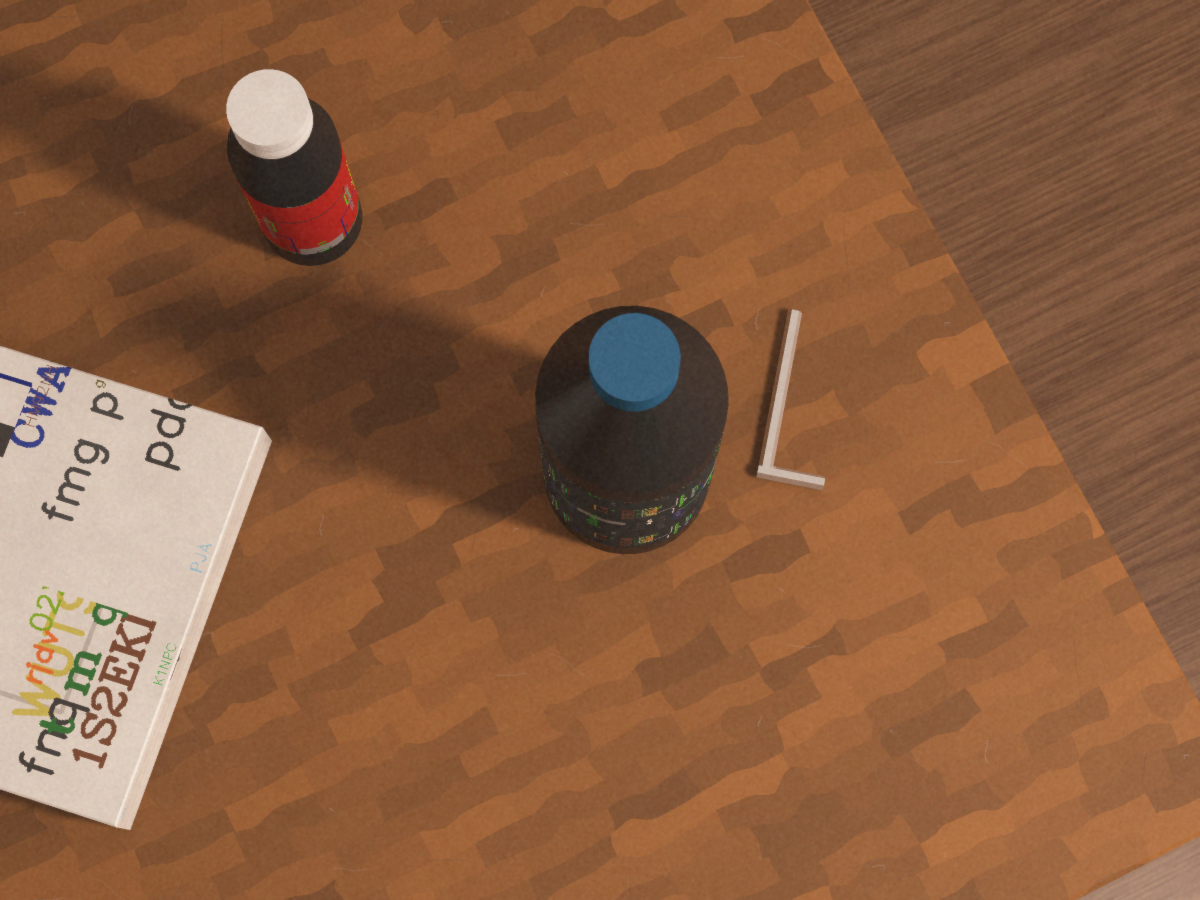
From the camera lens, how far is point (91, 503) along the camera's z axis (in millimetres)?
781

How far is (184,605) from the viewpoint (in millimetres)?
772

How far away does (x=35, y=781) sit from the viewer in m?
0.756

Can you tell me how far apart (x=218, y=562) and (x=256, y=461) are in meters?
0.044

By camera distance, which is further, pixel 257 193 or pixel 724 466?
pixel 724 466

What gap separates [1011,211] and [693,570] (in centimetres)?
112.6

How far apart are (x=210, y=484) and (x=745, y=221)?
248 mm

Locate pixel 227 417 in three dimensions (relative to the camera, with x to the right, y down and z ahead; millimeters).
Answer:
(-149, -13, 790)

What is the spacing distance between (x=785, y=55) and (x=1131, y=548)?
1026 mm

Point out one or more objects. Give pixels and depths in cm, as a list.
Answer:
- bottle (629,427): 66.5 cm

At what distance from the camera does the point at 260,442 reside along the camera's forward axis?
0.794m

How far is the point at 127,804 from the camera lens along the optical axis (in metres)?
0.759

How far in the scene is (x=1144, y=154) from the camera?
6.075ft

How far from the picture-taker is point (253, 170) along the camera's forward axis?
2.436 feet

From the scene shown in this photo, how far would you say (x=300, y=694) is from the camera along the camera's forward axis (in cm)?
78.9

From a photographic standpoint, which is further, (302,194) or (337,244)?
(337,244)

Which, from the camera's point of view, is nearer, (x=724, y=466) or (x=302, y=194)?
(x=302, y=194)

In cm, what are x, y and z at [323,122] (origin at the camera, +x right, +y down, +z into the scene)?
(-10.5, -12.4, 74.8)
